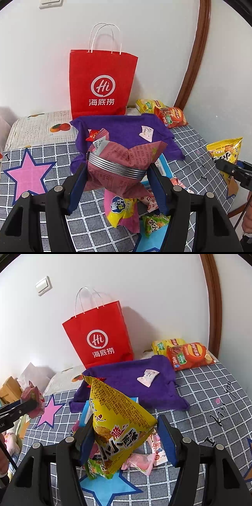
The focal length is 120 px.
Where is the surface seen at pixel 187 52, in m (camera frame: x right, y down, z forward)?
(0.384, -0.459, 0.565)

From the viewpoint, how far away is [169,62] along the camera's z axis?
1.877ft

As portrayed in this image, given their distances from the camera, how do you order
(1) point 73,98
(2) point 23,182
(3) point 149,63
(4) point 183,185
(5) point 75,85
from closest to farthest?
1. (2) point 23,182
2. (4) point 183,185
3. (5) point 75,85
4. (1) point 73,98
5. (3) point 149,63

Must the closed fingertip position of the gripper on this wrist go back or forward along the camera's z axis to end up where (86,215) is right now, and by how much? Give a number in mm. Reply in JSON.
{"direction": "forward", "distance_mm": 75}

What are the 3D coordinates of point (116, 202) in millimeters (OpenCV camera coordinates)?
(-17, 148, 197)

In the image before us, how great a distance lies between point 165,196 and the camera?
0.220 feet

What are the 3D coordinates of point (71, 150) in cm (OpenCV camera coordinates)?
(-16.8, 7.5, 33.8)

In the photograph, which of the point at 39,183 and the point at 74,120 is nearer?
the point at 39,183

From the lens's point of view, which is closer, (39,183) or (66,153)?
(39,183)

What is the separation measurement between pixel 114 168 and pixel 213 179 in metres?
0.47

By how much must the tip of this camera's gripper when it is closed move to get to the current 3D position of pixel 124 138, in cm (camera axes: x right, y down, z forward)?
(0.6, 0.0, 30.4)

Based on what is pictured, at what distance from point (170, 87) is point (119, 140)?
514 mm

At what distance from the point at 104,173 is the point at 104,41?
48.1 cm

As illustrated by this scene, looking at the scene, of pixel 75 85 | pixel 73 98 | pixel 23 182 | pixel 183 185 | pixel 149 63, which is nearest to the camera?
pixel 23 182

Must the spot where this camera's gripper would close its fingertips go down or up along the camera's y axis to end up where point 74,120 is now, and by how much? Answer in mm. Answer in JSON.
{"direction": "up", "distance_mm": 65}

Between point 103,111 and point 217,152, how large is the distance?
1.322 feet

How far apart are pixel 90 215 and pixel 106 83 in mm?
390

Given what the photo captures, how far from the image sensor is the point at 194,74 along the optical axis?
63.8 cm

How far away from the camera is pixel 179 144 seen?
468mm

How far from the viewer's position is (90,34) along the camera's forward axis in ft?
1.11

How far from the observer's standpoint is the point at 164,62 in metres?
0.56

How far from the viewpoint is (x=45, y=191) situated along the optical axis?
21.5cm

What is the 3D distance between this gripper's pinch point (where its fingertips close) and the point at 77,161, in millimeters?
196

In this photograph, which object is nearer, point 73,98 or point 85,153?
point 85,153

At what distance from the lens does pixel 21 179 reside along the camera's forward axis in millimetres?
210

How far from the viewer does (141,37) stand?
42.2 centimetres

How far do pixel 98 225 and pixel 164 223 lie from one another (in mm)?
148
